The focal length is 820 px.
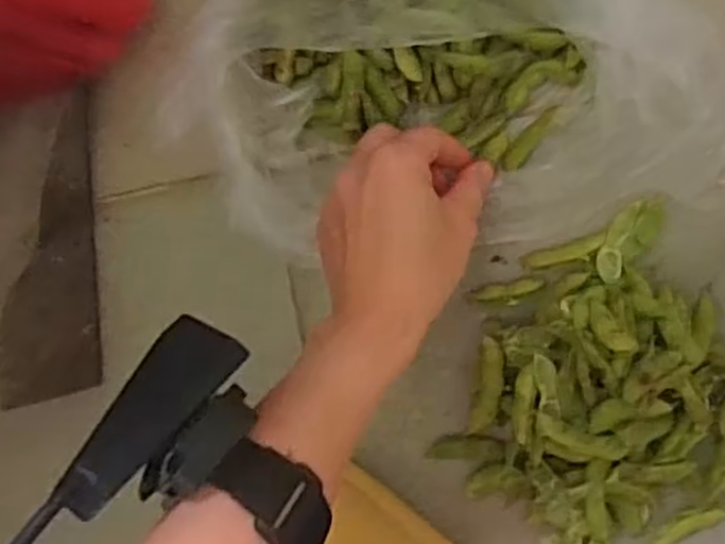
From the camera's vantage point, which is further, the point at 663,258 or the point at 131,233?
the point at 131,233

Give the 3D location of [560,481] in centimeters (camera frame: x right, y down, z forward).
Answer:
(10.5, 11.1, 43.0)

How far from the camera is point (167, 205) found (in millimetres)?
514

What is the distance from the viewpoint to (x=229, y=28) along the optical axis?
41.5 cm

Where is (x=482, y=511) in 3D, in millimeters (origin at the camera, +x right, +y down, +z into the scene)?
(69, 135, 467)

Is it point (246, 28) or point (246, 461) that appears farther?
point (246, 28)

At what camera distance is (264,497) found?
30.3 centimetres

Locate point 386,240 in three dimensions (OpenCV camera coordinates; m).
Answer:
(0.011, -0.014, 0.358)

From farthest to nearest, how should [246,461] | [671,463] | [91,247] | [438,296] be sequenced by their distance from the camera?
[91,247] > [671,463] > [438,296] > [246,461]

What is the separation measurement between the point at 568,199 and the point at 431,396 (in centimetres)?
14.4

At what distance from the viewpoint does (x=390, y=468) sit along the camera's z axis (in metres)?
0.48

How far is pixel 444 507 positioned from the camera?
474 millimetres

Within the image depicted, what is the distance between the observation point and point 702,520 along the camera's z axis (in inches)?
16.67

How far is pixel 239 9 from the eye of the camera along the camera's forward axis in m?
0.41

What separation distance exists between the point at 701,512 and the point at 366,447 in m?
0.19

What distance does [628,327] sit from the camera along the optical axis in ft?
1.27

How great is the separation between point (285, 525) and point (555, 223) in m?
0.21

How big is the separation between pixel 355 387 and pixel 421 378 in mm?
151

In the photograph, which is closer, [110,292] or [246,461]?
[246,461]

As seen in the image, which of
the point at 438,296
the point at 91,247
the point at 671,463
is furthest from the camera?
the point at 91,247

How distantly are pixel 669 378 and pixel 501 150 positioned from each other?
15.0cm

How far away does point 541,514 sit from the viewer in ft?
1.44

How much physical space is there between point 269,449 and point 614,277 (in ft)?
0.68
